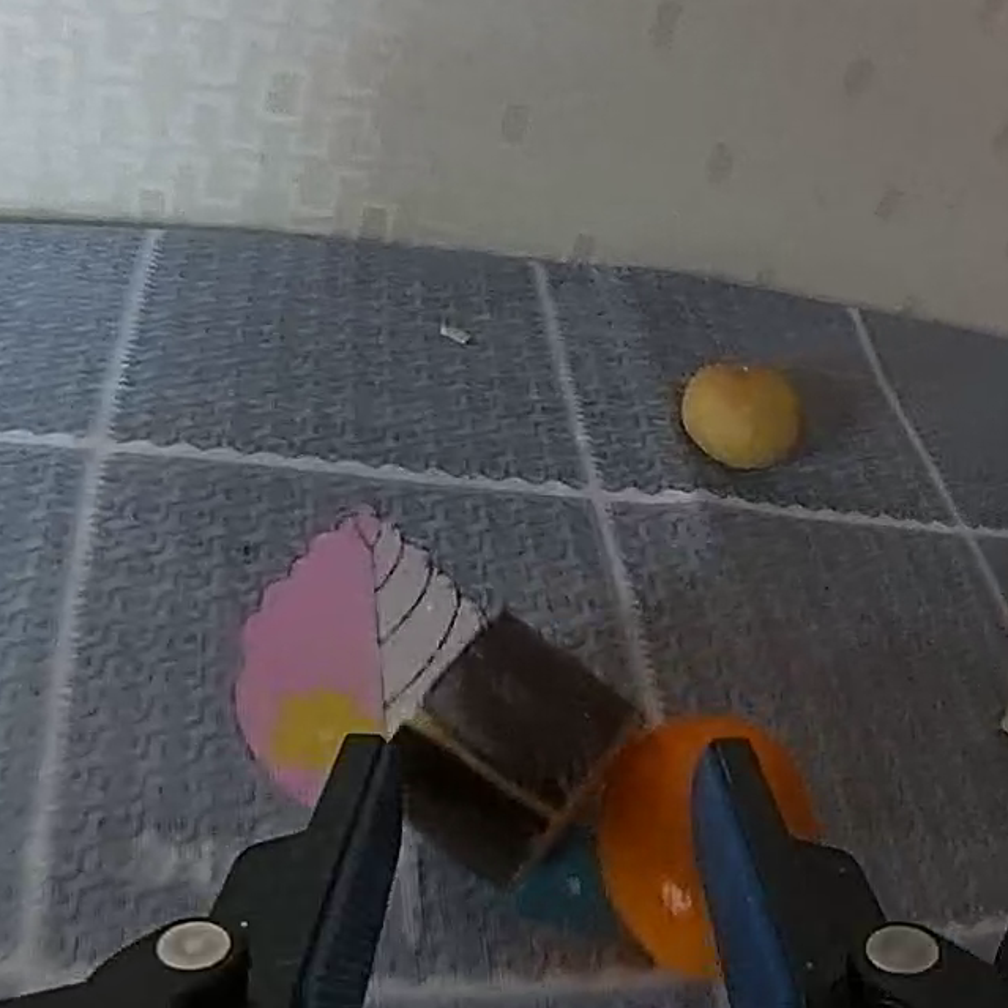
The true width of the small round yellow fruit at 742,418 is 3 cm.
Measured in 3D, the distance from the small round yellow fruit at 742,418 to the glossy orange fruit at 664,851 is 12 cm.
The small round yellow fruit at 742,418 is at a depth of 22 cm.
